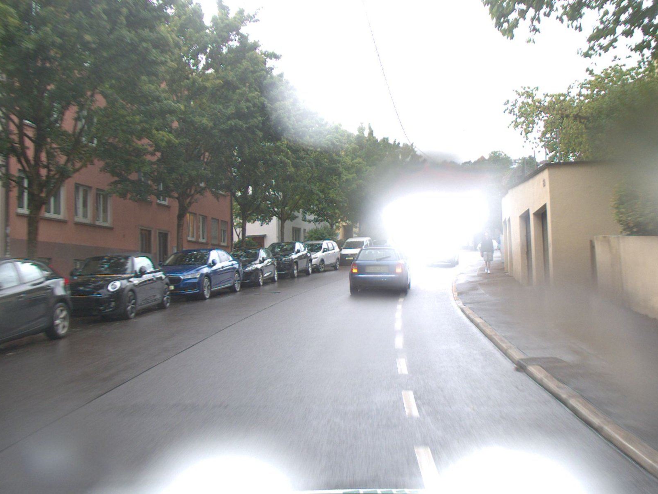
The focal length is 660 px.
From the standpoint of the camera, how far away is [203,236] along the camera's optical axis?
3677cm

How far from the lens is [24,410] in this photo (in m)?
6.41

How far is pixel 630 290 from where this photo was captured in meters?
12.6

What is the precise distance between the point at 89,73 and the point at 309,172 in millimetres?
23946

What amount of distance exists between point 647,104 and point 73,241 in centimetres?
2042

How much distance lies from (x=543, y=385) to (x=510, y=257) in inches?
811

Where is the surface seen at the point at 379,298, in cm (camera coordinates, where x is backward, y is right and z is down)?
(-1866, 143, 138)

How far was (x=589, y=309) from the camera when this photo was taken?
1294cm

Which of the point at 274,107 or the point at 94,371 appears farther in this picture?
the point at 274,107

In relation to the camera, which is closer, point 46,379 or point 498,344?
point 46,379

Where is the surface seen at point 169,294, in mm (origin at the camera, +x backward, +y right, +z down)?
(-17633, -4166, 1183)

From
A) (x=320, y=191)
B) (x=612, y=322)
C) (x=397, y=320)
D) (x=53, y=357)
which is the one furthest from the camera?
(x=320, y=191)

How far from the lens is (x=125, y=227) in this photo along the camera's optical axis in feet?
93.5

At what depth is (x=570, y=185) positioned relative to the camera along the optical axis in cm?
1628

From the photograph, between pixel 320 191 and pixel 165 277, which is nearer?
pixel 165 277

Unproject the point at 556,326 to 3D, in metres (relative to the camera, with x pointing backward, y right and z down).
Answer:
(-11.17, 3.88, 1.29)

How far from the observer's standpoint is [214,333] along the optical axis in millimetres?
11549

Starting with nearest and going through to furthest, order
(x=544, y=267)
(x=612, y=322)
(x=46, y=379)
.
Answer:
(x=46, y=379) → (x=612, y=322) → (x=544, y=267)

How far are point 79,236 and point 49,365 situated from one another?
1743 cm

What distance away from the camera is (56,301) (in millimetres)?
11502

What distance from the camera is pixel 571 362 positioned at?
7.88m

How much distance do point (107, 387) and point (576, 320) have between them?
7.95 metres

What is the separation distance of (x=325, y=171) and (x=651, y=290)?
27921mm
